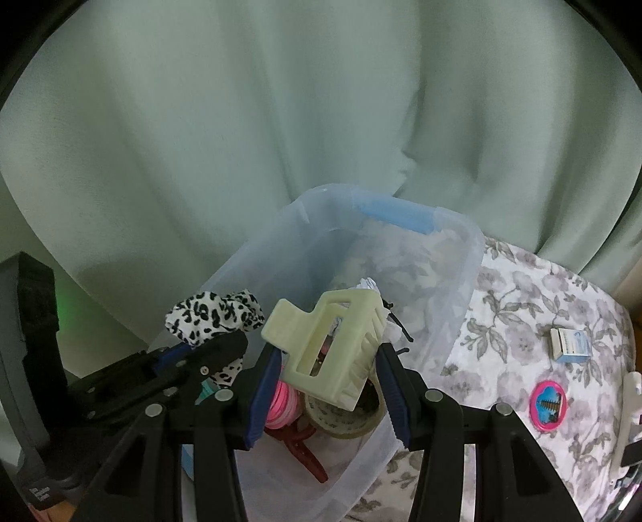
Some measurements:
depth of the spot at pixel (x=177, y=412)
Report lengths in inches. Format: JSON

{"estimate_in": 2.6}

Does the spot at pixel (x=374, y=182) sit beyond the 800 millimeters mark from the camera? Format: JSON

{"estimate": false}

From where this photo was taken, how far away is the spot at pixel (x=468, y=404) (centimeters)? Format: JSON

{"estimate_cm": 23.6}

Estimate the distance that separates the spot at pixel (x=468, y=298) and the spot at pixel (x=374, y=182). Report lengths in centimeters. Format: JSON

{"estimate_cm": 30.4}

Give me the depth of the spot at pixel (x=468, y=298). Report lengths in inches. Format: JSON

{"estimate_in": 6.3}

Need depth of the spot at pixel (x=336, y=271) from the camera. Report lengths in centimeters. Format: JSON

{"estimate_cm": 39.0}

